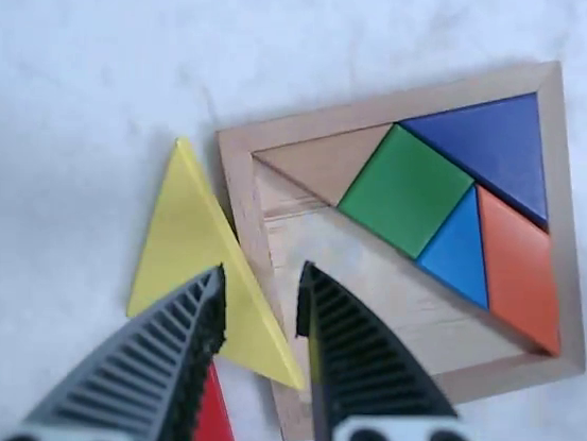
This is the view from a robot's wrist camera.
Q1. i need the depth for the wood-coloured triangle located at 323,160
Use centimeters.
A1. approximately 16.4 cm

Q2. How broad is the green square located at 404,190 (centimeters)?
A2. approximately 3.4 cm

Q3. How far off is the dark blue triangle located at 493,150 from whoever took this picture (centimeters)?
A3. approximately 16.3 cm

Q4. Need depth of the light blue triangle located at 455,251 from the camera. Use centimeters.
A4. approximately 16.8 cm

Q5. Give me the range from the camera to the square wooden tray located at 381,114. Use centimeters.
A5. approximately 16.2 cm

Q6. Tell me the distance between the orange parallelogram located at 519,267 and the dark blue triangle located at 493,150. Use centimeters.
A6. approximately 4.3 cm

